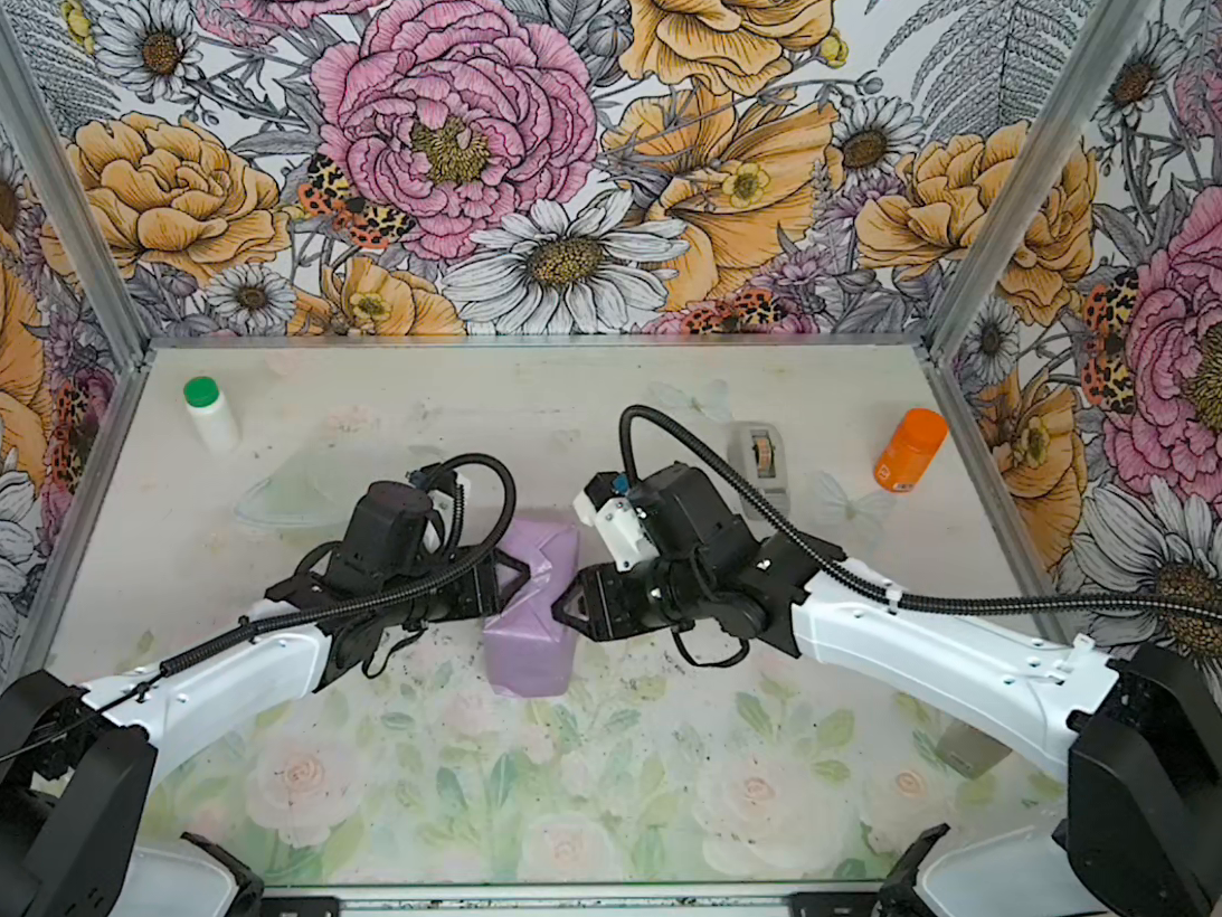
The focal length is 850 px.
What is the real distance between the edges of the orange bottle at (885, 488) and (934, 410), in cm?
11.4
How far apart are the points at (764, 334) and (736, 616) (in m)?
0.78
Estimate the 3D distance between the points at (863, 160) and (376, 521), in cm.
79.7
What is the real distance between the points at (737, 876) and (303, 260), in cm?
90.6
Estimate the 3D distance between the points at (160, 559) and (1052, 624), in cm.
106.2
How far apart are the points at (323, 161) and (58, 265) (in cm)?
37.3
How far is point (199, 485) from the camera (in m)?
1.09
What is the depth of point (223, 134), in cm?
103.9
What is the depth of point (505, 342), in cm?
129.7
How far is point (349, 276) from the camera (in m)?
1.20
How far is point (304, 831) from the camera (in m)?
0.81
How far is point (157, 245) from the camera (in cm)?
115.7
